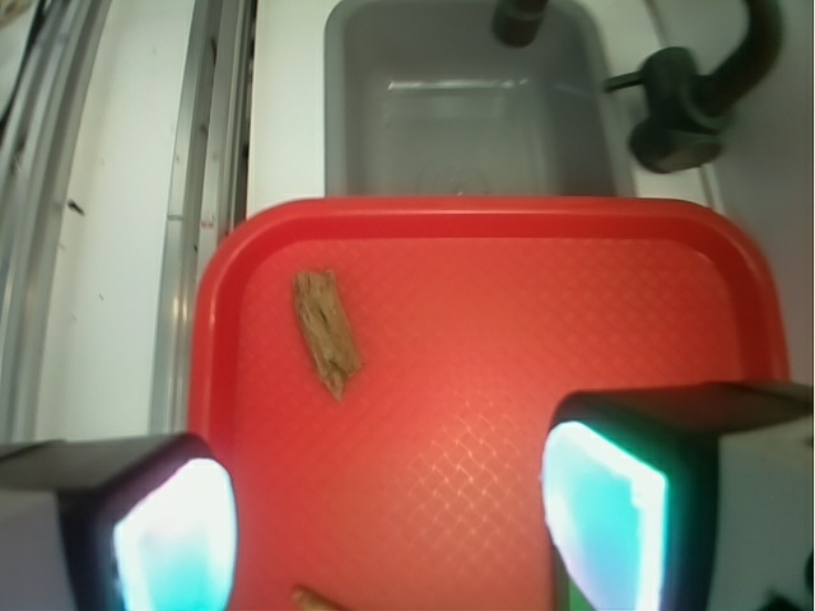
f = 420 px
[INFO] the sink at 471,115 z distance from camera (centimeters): 27.5
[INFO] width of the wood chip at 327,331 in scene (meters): 0.023
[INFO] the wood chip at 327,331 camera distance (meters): 0.197
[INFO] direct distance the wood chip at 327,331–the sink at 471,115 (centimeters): 18.1
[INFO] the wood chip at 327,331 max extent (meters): 0.061
